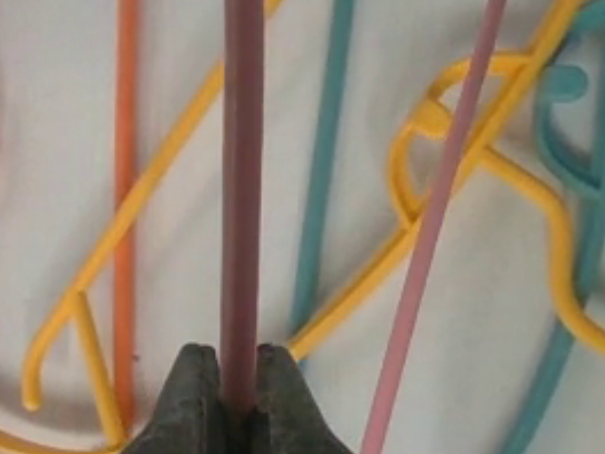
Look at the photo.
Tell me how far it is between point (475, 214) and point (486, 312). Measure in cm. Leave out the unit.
3.1
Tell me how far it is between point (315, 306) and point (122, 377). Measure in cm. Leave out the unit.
7.8
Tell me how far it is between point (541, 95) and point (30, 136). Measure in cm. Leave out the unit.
19.9
